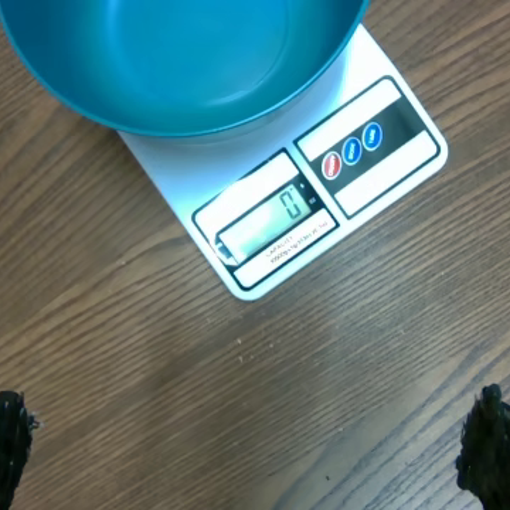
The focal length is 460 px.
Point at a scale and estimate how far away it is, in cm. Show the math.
Pixel: (275, 184)
Opposite edges: (182, 221), (397, 71)
Size in pixels = sqrt((397 - 182)^2 + (221 - 71)^2) = 262 px
Physical size ≈ 15.1 cm
Depth = focal length * physical size / size in pixels = 460 * 15.1 / 262 = 26.5 cm
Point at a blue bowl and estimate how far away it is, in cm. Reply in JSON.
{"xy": [172, 68], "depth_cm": 26.3}
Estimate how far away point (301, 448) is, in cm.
27.6
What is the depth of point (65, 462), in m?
0.285
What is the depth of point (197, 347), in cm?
28.3
